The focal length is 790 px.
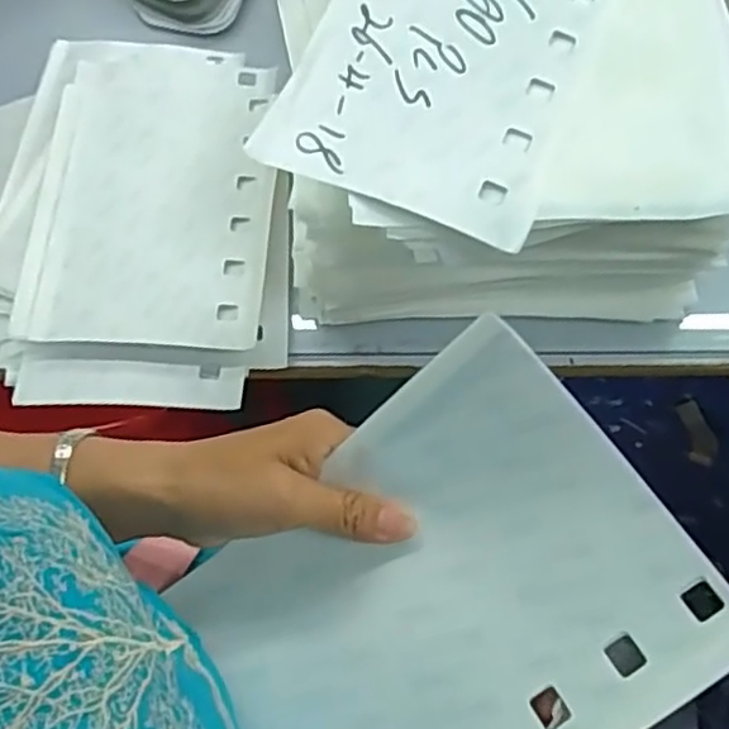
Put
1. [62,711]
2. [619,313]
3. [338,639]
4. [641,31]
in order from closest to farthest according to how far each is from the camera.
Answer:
[62,711], [338,639], [641,31], [619,313]

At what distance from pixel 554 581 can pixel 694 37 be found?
1.173 ft

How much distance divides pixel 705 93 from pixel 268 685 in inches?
16.25

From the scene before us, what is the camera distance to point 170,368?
589 mm

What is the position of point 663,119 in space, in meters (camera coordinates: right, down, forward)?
(0.177, -0.145, 0.458)

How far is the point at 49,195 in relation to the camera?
2.041ft

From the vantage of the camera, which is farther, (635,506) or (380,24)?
(380,24)

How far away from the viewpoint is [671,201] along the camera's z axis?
1.411ft

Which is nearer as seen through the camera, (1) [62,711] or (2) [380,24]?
(1) [62,711]

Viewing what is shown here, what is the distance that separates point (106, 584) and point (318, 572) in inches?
4.11

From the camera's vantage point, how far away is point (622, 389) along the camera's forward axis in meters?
0.825

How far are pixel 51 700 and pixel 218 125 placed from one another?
0.486 metres

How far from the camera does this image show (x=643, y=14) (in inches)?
19.00

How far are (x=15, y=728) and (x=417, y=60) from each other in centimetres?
38.9

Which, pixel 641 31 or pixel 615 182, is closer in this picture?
pixel 615 182

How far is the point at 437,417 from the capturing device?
1.112ft

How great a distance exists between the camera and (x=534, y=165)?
1.445 feet

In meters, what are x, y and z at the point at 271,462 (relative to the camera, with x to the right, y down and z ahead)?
(-0.039, 0.042, 0.341)

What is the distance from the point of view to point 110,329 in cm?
57.9

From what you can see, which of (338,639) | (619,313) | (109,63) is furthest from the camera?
(109,63)

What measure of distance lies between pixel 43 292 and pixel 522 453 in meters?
0.413

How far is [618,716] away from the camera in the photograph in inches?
11.53

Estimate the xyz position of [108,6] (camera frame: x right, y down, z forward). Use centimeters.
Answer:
(-23.0, -32.4, 74.5)
